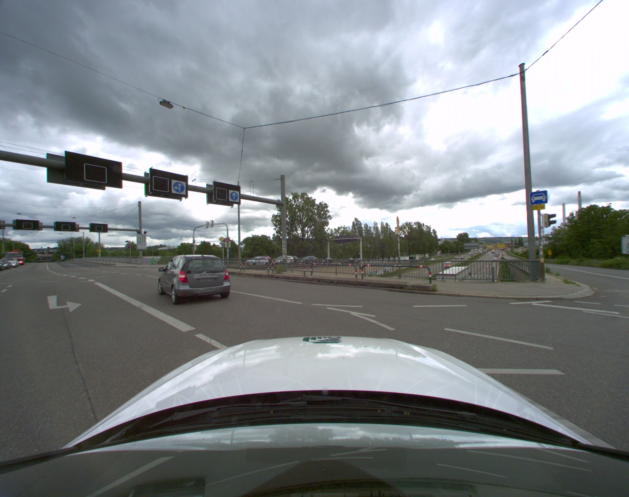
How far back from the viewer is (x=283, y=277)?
46.7 feet

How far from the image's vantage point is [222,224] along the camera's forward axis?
106 feet

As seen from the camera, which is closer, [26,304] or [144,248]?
[26,304]

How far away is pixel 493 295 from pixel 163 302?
36.2ft

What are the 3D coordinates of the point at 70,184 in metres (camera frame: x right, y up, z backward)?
(-11.05, 2.73, -10.46)

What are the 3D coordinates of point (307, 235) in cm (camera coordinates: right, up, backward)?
(-317, 310, -6285)

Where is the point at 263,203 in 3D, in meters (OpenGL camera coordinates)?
(-4.19, 3.24, -17.81)

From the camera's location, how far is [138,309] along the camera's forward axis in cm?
694

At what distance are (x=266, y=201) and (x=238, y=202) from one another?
2.68 meters

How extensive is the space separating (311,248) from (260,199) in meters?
43.6

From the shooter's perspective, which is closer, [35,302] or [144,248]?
[35,302]

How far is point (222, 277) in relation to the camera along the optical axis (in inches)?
301

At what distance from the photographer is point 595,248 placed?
42.6m

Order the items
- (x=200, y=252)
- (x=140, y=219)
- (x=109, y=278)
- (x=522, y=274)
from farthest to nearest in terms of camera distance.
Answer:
(x=200, y=252), (x=140, y=219), (x=109, y=278), (x=522, y=274)

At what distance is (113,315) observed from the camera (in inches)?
251

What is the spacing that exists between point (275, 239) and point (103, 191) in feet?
179

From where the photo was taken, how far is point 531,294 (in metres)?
7.77

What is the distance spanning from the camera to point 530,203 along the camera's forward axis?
36.1 feet

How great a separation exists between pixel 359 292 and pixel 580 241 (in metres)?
73.2

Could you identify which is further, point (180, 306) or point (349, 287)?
point (349, 287)

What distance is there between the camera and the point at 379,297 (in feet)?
26.5

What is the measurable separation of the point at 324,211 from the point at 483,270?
191 feet

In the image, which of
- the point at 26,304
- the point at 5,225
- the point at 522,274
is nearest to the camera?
the point at 26,304
